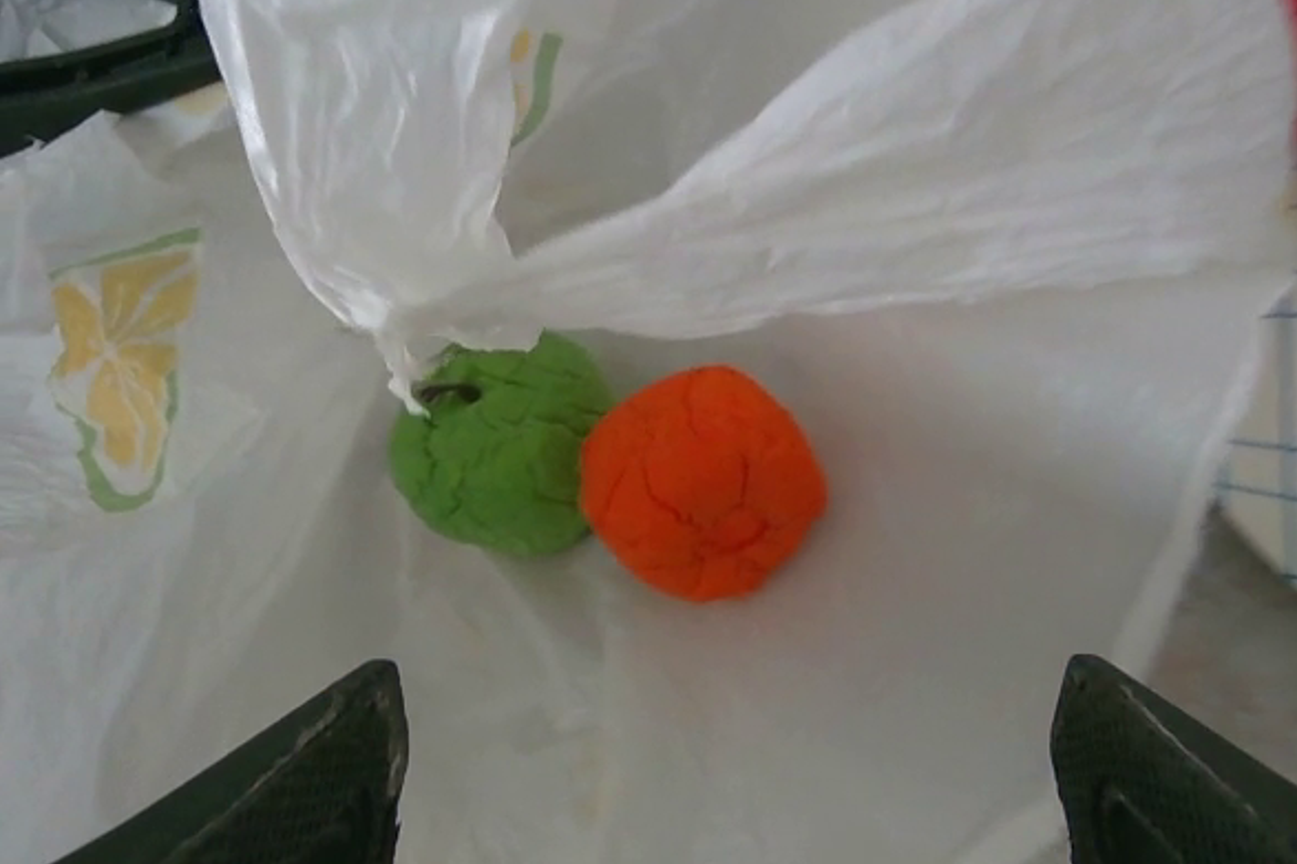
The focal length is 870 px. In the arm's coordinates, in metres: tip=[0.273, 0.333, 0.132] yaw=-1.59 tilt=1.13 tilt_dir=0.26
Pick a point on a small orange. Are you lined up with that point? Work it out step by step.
Small orange: at (701, 476)
Spot straight below the gripper: (1021, 837)
Error right in the picture ≈ -0.054 m
Error up in the picture ≈ 0.081 m
Picture right, in the arm's axes = (cos(yaw), sin(yaw)) = (cos(-1.59), sin(-1.59)) = (-0.019, -1.000)
Picture up, in the arm's axes = (-sin(yaw), cos(yaw)) = (1.000, -0.019)
Move = error right × picture right + error up × picture up = -0.054 × (-0.019, -1.000) + 0.081 × (1.000, -0.019) = (0.082, 0.052) m
Target = tip + move = (0.273, 0.333) + (0.082, 0.052) = (0.355, 0.385) m
Distance to move = √(0.082² + 0.052²) = 0.097 m
Lined up (within 0.02 m)? 0.097 ≥ 0.02, so no
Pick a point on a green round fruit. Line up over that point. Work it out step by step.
Green round fruit: at (487, 467)
Spot straight below the gripper: (1021, 837)
Error right in the picture ≈ -0.123 m
Error up in the picture ≈ 0.100 m
Picture right, in the arm's axes = (cos(yaw), sin(yaw)) = (cos(-1.59), sin(-1.59)) = (-0.019, -1.000)
Picture up, in the arm's axes = (-sin(yaw), cos(yaw)) = (1.000, -0.019)
Move = error right × picture right + error up × picture up = -0.123 × (-0.019, -1.000) + 0.100 × (1.000, -0.019) = (0.102, 0.121) m
Target = tip + move = (0.273, 0.333) + (0.102, 0.121) = (0.375, 0.454) m
Distance to move = √(0.102² + 0.121²) = 0.158 m
Lined up to begin with (within 0.02 m)? 0.158 ≥ 0.02, so no
